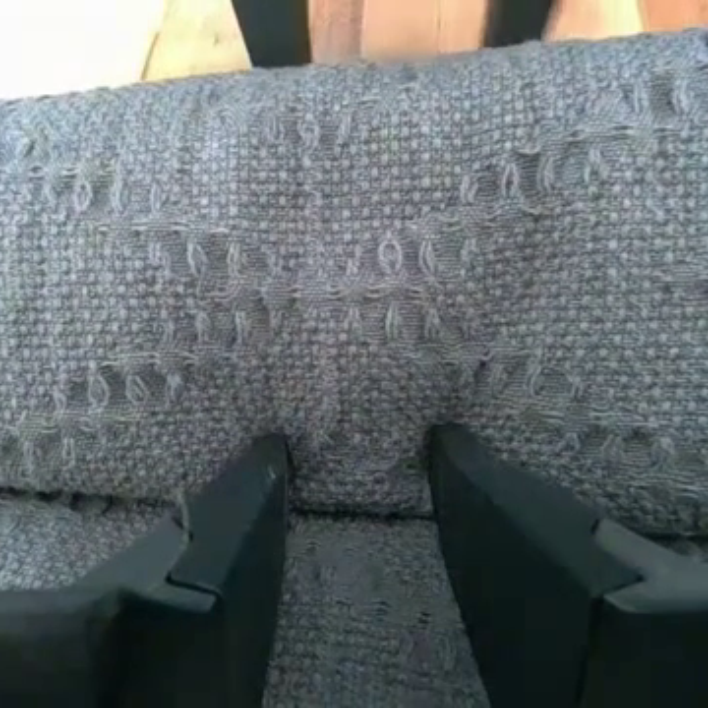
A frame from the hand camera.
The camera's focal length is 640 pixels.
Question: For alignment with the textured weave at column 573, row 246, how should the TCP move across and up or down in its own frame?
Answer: That's 3.2 cm to the right and 3.8 cm up.

